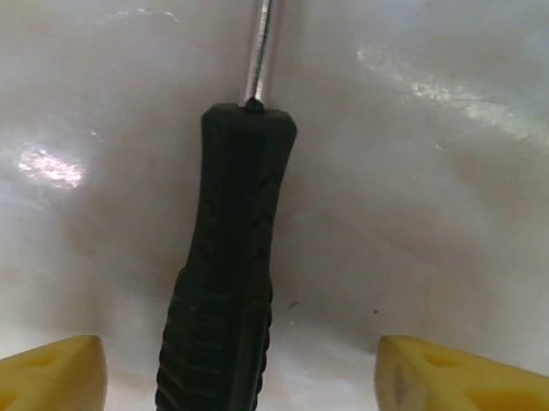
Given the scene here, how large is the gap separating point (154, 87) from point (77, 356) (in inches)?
1.87

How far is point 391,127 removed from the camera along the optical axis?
84mm

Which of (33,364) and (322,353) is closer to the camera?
(33,364)

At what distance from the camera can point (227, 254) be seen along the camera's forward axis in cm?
7.7

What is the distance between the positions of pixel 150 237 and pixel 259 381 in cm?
3.5

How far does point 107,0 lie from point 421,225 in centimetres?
6.8

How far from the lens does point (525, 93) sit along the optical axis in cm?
8.2

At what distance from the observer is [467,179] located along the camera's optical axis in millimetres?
88

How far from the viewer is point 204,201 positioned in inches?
3.04

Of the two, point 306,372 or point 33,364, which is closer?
point 33,364

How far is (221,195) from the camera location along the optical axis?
0.07m

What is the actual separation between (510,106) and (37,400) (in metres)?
0.09

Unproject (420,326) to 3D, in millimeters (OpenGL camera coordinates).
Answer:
(29, -24, -100)

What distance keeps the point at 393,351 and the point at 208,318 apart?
3.4 centimetres

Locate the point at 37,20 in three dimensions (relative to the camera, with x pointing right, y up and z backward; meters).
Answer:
(-0.040, 0.032, -0.077)

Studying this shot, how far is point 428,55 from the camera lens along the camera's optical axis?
80 mm

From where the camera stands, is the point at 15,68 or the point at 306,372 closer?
the point at 15,68

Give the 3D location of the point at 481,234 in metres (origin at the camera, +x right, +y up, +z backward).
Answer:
(0.038, -0.005, -0.092)

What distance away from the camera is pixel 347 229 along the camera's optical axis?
92 mm

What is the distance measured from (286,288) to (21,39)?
2.63 inches

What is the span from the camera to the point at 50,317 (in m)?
0.10
